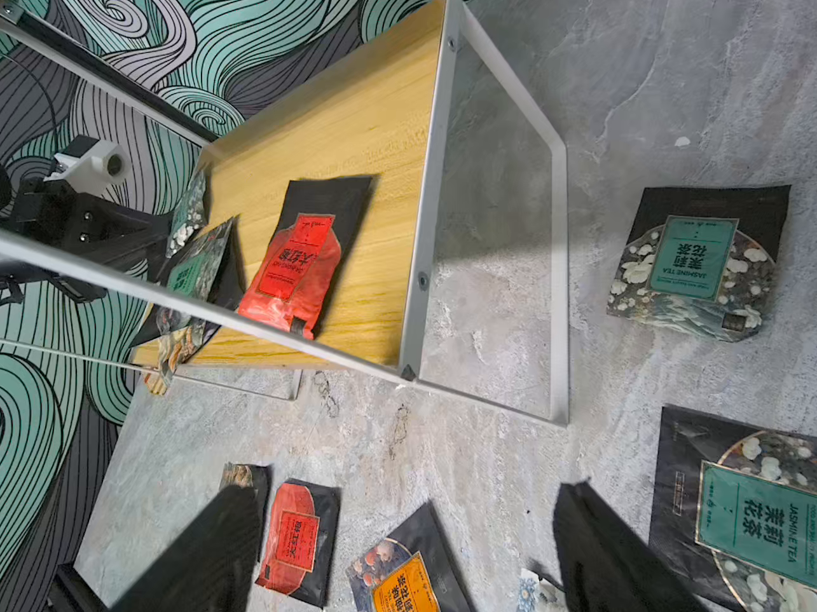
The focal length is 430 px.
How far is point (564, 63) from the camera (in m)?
0.37
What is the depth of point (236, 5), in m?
0.61
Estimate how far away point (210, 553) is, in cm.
8.0
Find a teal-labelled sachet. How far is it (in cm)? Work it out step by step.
Pixel: (697, 261)
Endpoints: (682, 296), (702, 217)
Size in pixels = √((702 − 682)² + (296 − 217)²) = 81 px
Actual size ≈ 4.7 cm
Depth = focal length × actual size ÷ size in pixels = 430 × 4.7 ÷ 81 = 25.0 cm
